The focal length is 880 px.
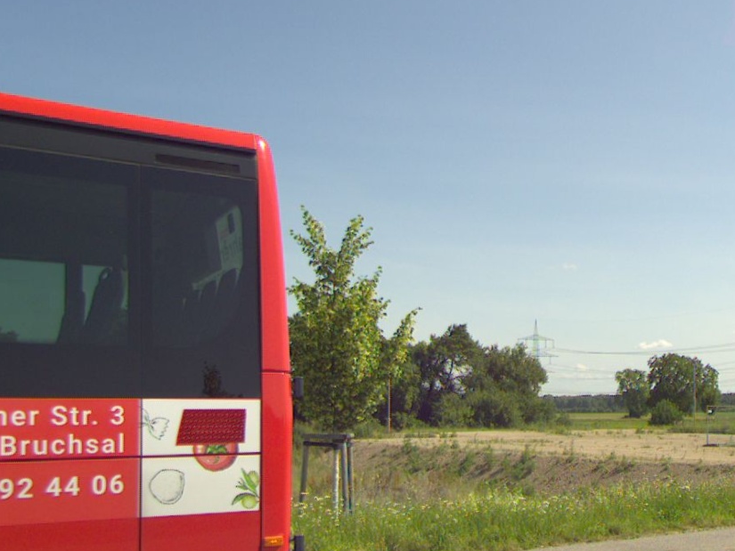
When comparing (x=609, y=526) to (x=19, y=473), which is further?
(x=609, y=526)

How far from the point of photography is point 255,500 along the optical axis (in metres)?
4.94

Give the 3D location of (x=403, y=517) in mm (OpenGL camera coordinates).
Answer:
(370, -2434, -8988)

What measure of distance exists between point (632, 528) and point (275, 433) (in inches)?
236

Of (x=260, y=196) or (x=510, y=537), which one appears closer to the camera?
(x=260, y=196)

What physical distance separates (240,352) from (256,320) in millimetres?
206

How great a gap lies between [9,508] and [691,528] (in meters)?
7.19

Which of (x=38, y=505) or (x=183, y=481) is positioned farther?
(x=183, y=481)

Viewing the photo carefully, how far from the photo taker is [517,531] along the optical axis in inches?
368

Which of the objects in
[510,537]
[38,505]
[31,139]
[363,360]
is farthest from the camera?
[363,360]

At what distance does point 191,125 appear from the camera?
16.9 ft

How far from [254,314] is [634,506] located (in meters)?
7.25

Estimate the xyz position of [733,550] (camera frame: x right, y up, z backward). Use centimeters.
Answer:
(338, -243, -759)

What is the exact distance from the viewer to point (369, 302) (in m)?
11.4

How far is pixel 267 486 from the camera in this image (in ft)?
16.3

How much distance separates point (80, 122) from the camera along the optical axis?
4.82m

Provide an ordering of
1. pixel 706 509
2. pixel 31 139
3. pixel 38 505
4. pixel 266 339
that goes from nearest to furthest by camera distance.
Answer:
pixel 38 505
pixel 31 139
pixel 266 339
pixel 706 509

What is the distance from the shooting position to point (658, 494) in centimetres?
1112

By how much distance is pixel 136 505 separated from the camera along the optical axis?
4.66 metres

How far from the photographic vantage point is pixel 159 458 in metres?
4.75

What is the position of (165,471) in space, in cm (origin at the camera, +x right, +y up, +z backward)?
(-107, -101, -473)

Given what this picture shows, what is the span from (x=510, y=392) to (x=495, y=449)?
39.1 meters

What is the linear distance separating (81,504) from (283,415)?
1.17 m
